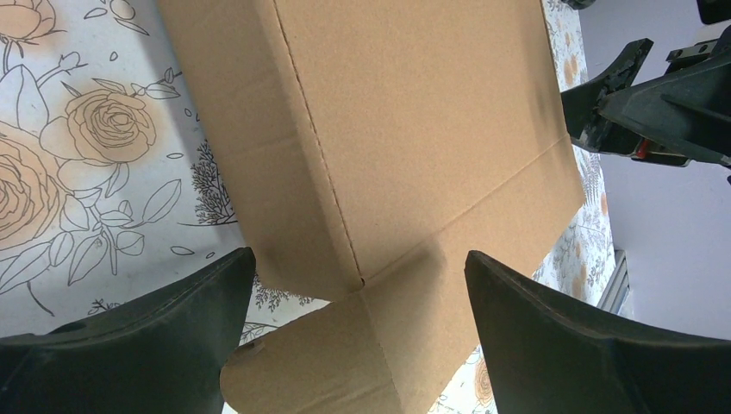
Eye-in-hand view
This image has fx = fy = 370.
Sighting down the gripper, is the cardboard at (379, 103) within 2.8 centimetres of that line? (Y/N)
N.
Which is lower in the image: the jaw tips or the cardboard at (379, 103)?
The jaw tips.
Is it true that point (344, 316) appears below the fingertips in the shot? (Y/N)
Y.
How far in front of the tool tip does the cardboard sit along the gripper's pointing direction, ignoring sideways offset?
4.2 centimetres.
